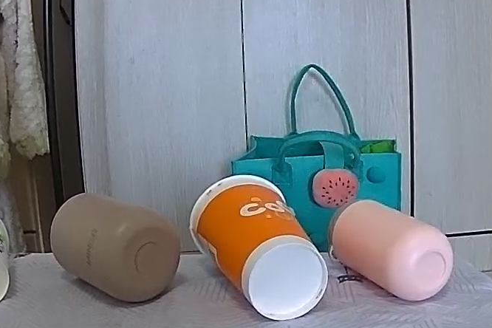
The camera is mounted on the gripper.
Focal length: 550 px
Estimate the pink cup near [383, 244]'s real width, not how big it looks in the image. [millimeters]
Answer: 57 mm.
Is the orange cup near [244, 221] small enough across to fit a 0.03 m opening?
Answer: No.
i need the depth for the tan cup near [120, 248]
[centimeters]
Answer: 38.4 cm.
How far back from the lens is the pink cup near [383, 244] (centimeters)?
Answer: 40.8 cm.
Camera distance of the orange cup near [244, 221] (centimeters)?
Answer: 40.7 cm.
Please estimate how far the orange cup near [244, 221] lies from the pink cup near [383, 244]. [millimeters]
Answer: 105 mm.
